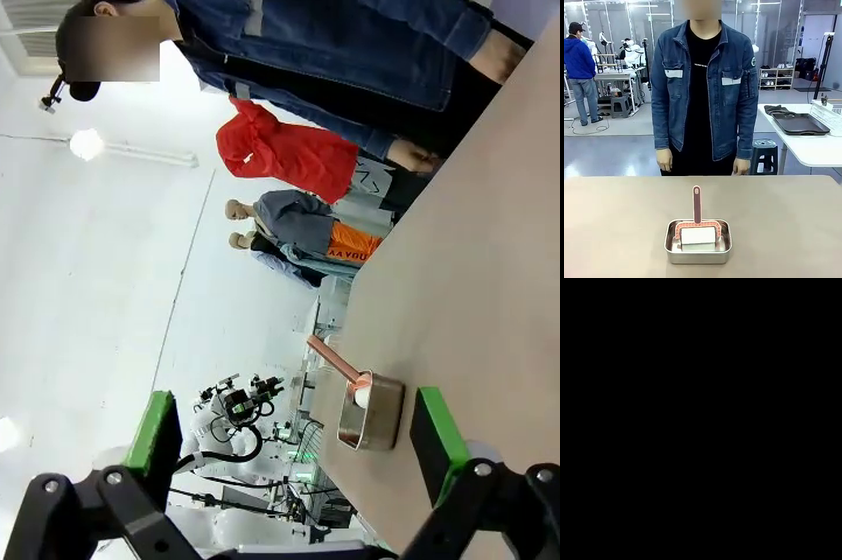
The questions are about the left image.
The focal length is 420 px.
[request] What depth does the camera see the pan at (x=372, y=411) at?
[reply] 22.8 inches
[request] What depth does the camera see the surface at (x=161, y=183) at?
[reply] 199.1 inches
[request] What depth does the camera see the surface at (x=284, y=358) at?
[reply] 206.3 inches
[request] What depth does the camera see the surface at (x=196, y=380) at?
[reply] 198.0 inches
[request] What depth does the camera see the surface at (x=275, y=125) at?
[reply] 88.6 inches
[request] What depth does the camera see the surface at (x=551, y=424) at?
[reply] 10.1 inches
